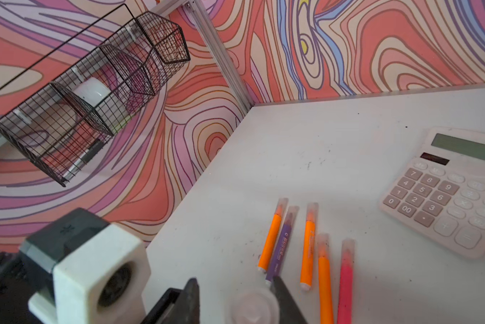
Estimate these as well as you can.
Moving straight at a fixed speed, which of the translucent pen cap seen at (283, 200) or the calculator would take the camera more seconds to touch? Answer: the translucent pen cap
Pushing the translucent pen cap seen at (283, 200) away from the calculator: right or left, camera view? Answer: left
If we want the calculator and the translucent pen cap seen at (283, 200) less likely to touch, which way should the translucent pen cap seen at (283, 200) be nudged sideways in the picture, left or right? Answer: left
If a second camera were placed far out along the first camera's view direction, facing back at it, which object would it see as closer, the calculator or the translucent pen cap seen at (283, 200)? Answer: the translucent pen cap
